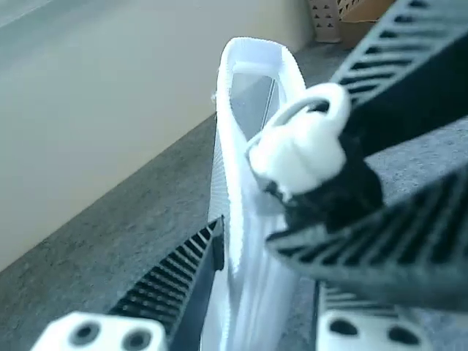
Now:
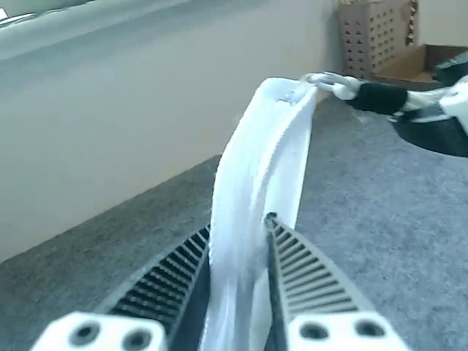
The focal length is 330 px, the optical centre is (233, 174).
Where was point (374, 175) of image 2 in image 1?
hidden
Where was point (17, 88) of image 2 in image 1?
out of view
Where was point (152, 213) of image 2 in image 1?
[125, 210]
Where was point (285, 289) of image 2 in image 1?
on the gripper
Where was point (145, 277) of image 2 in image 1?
on the gripper
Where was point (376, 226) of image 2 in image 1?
hidden
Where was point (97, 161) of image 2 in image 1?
[55, 164]
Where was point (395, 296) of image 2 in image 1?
hidden
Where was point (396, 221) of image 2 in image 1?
hidden
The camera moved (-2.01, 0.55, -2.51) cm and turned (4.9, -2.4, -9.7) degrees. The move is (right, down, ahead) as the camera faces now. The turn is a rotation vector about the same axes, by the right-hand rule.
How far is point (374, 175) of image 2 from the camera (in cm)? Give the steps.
Same point in image 1: hidden, so can't triangulate
Depth ≈ 41.0 cm
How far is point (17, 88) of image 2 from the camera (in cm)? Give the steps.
Same point in image 1: out of view, so can't triangulate
Depth ≈ 40.1 cm
